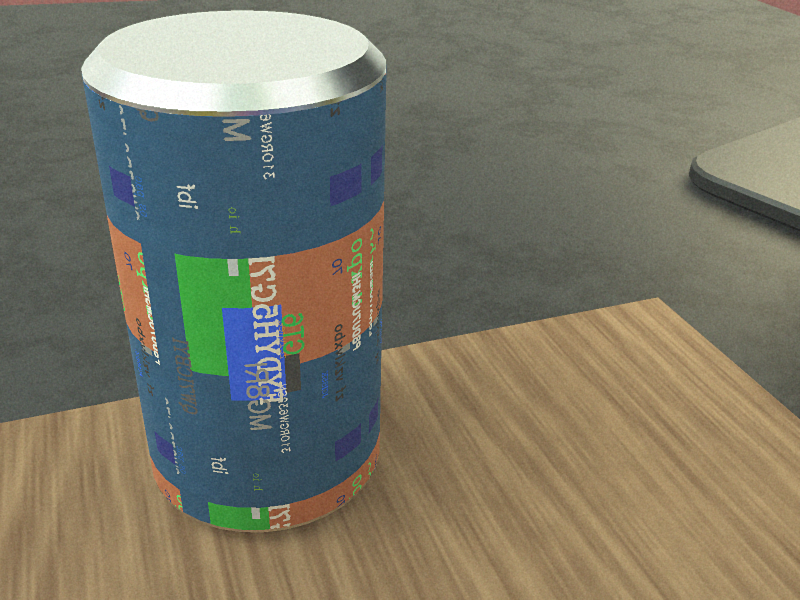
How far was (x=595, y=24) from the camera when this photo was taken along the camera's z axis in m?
0.704

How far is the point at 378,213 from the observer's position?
0.641 ft

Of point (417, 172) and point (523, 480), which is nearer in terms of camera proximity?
point (523, 480)

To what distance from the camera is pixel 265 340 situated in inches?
7.34

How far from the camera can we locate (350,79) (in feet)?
0.558

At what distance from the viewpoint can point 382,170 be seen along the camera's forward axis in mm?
193

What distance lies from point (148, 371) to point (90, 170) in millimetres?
255

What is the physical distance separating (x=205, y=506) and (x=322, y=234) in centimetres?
8.4

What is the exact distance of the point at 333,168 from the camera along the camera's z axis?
173 mm

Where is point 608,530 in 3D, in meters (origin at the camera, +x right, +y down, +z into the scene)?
(0.057, 0.063, 0.227)

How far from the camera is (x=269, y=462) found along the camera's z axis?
8.10 inches

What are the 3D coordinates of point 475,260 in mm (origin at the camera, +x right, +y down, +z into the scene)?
(32, -17, 355)

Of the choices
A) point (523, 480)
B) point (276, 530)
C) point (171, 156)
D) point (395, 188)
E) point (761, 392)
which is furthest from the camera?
point (395, 188)

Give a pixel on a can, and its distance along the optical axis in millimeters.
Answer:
(248,254), 174 millimeters

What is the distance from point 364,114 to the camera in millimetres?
175

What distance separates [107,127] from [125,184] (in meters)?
0.012

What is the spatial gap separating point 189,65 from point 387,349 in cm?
14.8

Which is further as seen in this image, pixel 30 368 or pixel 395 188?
pixel 395 188
